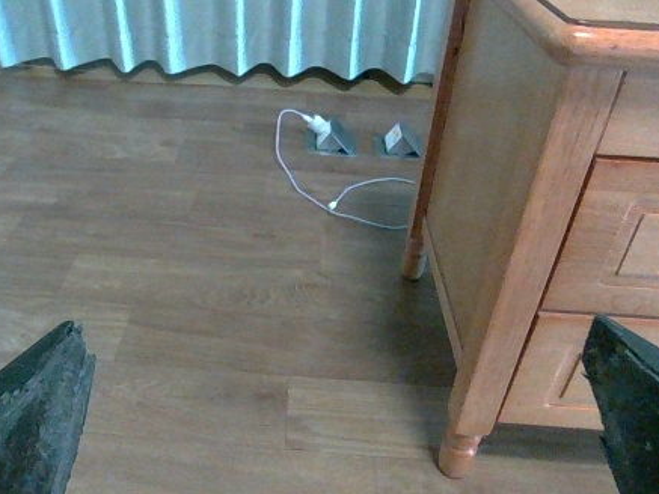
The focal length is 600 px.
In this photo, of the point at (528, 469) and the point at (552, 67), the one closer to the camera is the point at (552, 67).
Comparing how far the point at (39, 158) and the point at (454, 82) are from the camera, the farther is the point at (39, 158).
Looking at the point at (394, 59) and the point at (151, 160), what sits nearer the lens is the point at (151, 160).
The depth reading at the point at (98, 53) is 1.65 m.
